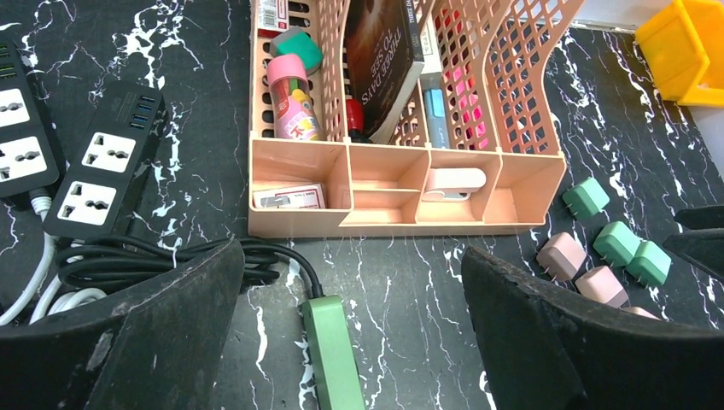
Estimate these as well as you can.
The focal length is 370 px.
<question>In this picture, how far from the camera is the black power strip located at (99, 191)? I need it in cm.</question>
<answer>30 centimeters</answer>
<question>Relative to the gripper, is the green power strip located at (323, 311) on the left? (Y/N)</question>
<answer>Y</answer>
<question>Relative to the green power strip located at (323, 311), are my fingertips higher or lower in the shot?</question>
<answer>higher</answer>
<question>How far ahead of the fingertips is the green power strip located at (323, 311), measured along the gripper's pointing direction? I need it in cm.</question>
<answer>5 centimeters</answer>
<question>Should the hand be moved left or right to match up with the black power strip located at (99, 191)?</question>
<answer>left</answer>
